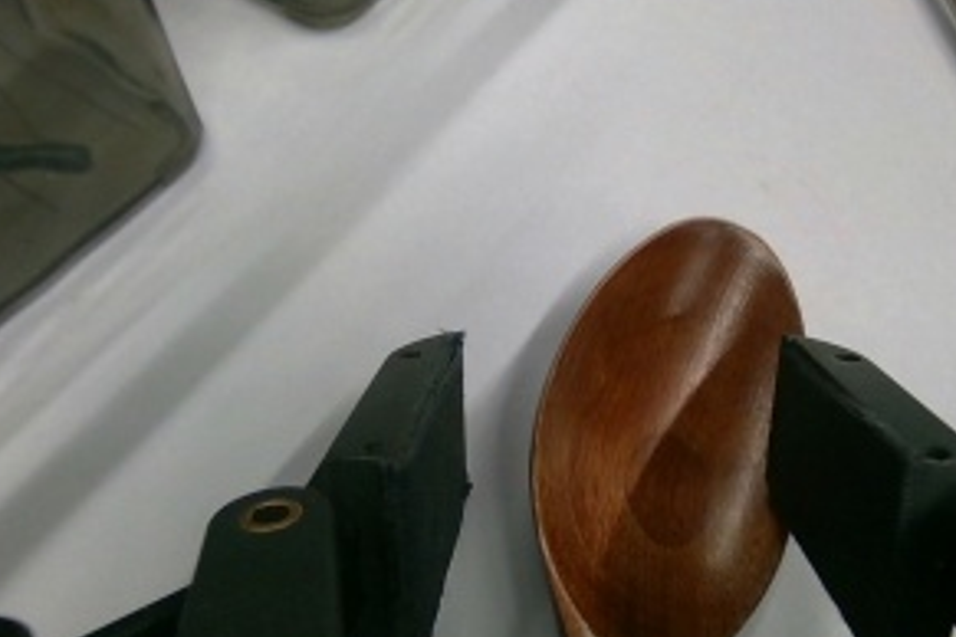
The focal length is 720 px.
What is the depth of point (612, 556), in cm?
8.5
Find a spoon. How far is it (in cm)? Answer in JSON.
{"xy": [661, 533], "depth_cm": 8.7}
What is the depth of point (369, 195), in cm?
13.1
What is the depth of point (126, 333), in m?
0.114
